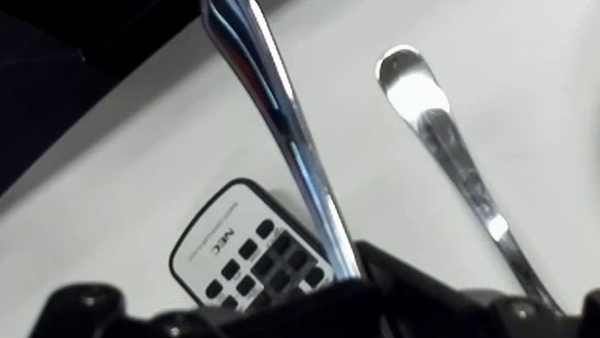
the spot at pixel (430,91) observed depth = 28 cm
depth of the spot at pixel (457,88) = 27 cm
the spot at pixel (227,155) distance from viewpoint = 30 cm
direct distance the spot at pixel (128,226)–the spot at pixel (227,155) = 6 cm
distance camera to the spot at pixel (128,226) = 31 cm
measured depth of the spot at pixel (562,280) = 25 cm
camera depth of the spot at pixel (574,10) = 26 cm
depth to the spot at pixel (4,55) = 121 cm
